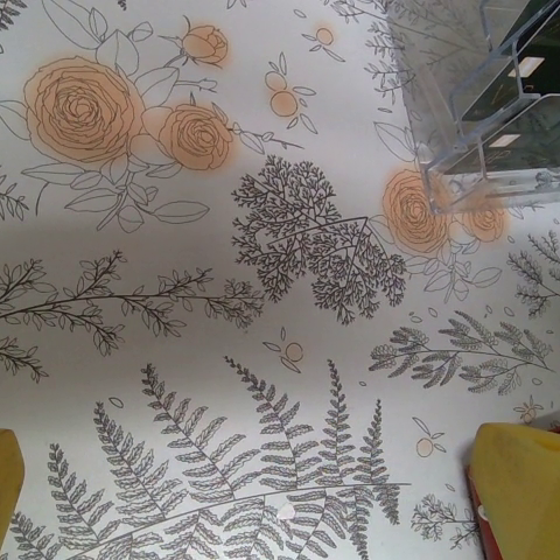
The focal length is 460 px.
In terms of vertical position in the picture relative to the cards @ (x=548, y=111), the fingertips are further down.
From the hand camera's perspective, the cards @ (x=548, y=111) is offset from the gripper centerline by 54 mm up.
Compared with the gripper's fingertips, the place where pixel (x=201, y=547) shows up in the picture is lower.
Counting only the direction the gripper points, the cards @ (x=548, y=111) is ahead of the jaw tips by 121 mm.
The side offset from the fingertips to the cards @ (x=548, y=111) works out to 121 mm to the right.
